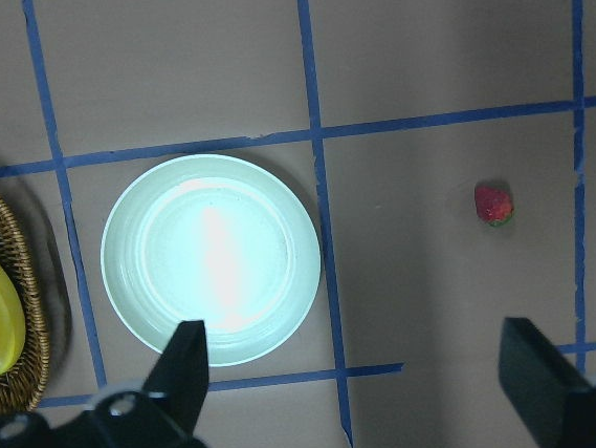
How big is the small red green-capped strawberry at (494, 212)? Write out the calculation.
Actual size ~ 3.4 cm
Edge pixels: (494, 188), (494, 226)
Size in pixels = 226 - 188 = 38 px
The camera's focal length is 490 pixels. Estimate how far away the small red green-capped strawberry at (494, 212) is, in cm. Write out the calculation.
Depth = focal length * actual size / size in pixels = 490 * 3.4 / 38 = 43.8 cm
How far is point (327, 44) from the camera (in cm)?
43.3
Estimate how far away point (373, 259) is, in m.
0.468
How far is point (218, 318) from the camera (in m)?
0.471
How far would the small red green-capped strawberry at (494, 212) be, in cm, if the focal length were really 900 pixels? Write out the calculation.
Depth = focal length * actual size / size in pixels = 900 * 3.4 / 38 = 80.5 cm
